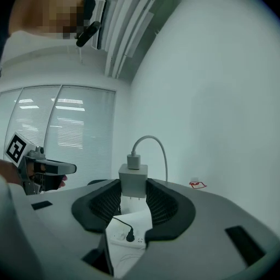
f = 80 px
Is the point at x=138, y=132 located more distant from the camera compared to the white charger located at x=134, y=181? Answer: Yes.
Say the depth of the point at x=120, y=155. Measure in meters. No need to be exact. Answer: Approx. 1.30 meters.
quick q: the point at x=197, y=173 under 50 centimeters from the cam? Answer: Yes.
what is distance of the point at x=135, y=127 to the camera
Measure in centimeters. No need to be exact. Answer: Approx. 111 centimeters.
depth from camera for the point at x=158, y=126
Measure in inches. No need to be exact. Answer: Approx. 25 inches.
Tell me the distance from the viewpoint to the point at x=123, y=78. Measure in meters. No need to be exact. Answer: Approx. 1.62 meters.
